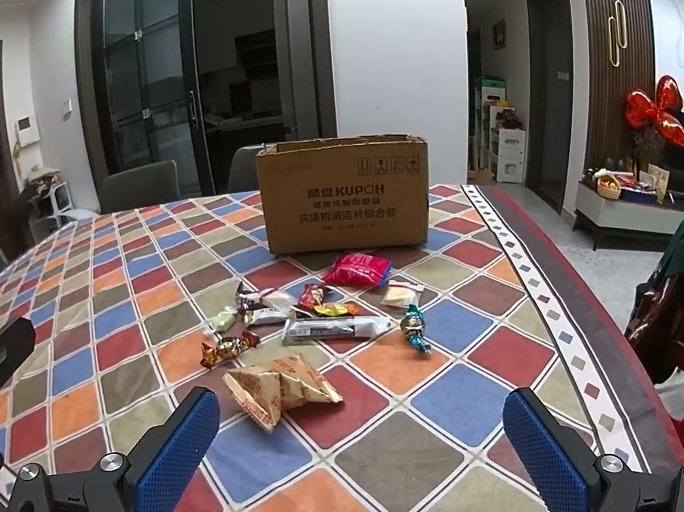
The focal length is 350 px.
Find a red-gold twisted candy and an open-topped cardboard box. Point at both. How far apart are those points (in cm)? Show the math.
Red-gold twisted candy: at (228, 347), depth ≈ 30.5 cm
Open-topped cardboard box: at (343, 195), depth ≈ 44.5 cm
Offset in the image plane ≈ 20.5 cm
Depth offset = 44.5 - 30.5 = 14.0 cm
Distance = √(offset in the image plane² + depth offset²) = √(20.5² + 14.0²) = 24.8 cm
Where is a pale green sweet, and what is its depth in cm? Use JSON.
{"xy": [223, 319], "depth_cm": 35.5}
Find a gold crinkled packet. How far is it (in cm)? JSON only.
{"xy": [284, 386], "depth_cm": 24.2}
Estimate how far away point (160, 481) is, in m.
0.064
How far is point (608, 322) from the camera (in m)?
0.312
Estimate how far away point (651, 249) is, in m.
1.919
